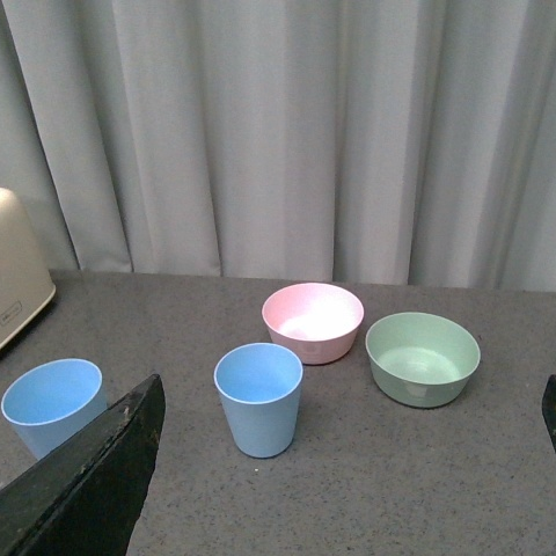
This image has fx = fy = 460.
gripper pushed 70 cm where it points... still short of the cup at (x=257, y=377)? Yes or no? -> no
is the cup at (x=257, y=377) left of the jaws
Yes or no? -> yes
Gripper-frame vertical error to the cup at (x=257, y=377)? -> down 23.3 cm
